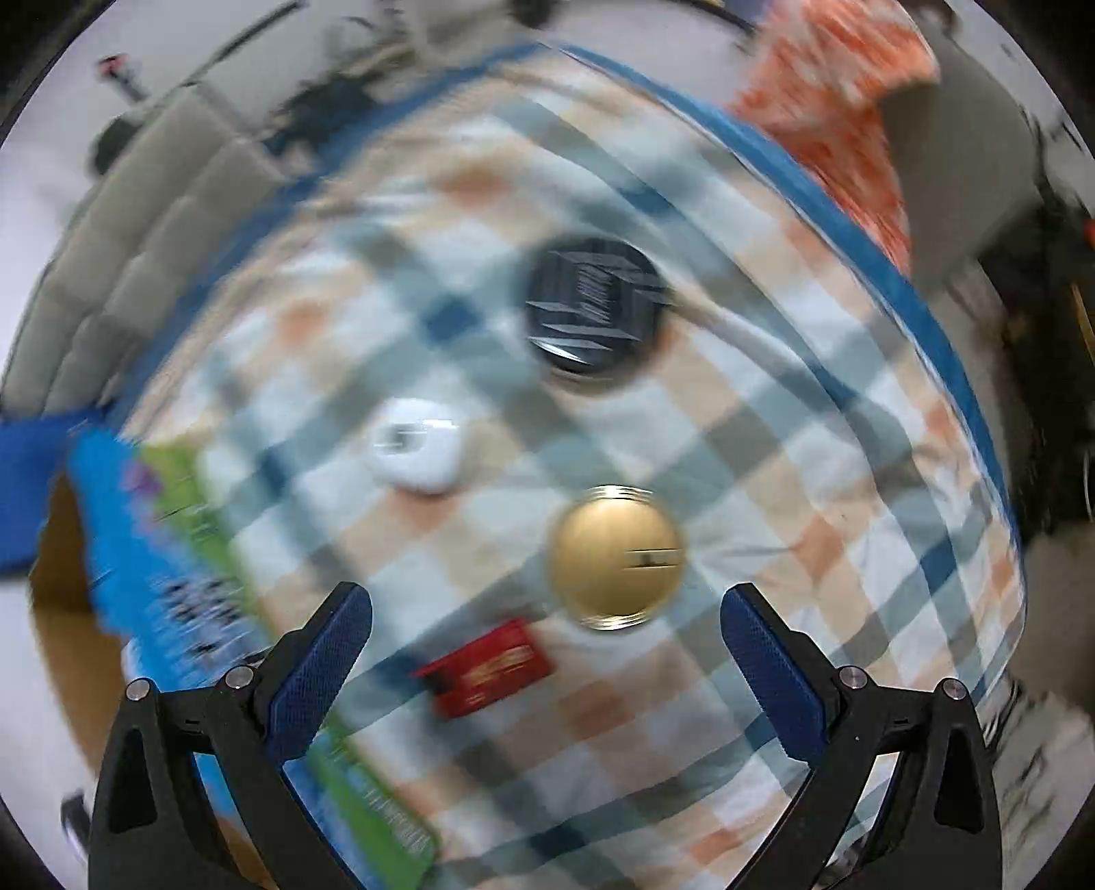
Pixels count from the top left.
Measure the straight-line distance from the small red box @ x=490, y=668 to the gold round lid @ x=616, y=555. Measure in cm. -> About 9.1 cm.
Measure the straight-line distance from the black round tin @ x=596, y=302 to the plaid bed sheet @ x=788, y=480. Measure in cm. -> About 13.3 cm.
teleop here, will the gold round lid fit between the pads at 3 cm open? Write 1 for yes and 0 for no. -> 0
